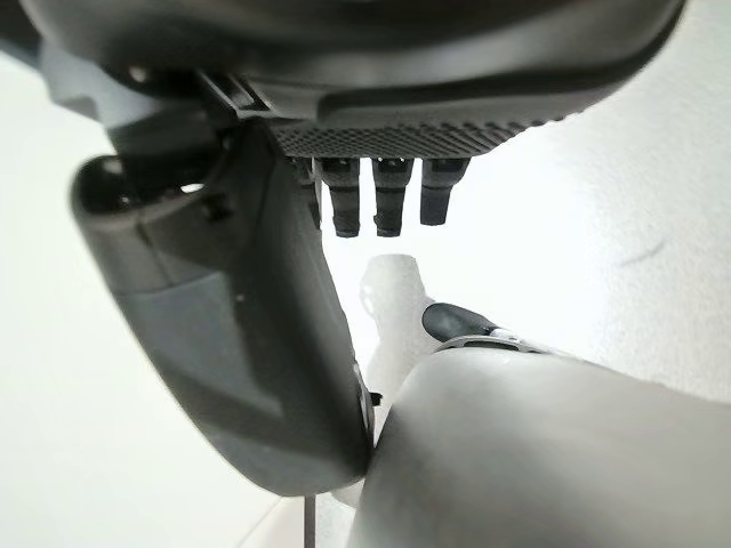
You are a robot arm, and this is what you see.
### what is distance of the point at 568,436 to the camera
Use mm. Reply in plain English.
I'd estimate 68 mm.

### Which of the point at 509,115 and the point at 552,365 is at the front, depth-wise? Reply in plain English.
That's the point at 509,115.

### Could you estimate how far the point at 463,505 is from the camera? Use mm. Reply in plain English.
70 mm or so.

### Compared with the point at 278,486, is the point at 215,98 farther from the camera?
No.

